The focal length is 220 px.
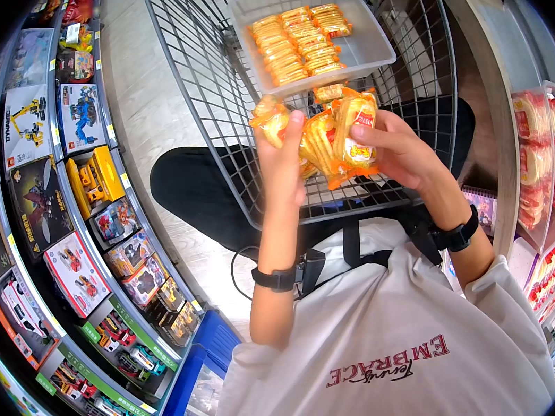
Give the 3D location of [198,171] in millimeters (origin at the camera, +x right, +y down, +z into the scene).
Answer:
(-143, -66, 366)

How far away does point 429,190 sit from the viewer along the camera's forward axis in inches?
8.57

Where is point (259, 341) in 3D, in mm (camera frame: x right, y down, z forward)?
(-31, 220, 304)

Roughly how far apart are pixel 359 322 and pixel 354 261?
0.447ft

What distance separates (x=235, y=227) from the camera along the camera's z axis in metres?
0.401

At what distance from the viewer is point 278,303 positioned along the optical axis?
0.969ft

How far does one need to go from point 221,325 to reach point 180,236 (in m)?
0.714

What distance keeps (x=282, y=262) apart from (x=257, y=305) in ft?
0.285

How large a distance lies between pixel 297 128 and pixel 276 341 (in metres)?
0.320

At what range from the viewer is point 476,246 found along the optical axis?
19.6cm

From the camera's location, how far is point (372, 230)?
37.7cm

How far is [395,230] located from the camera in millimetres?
375

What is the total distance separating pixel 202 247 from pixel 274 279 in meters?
1.068

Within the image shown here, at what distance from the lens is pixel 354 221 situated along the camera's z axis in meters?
0.398

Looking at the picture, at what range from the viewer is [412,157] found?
0.634ft

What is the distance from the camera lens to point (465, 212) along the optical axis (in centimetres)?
19.9

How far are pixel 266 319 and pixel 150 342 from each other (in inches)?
39.21

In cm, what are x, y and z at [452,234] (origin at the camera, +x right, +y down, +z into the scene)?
(23.6, 3.3, 21.7)
